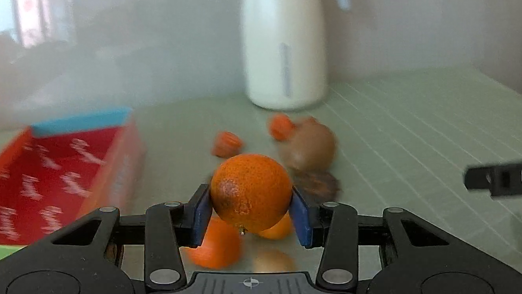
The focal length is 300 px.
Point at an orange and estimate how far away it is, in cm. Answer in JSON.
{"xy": [250, 187], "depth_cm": 11.9}
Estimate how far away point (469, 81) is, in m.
0.494
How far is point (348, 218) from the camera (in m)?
0.090
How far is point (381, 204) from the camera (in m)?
0.232
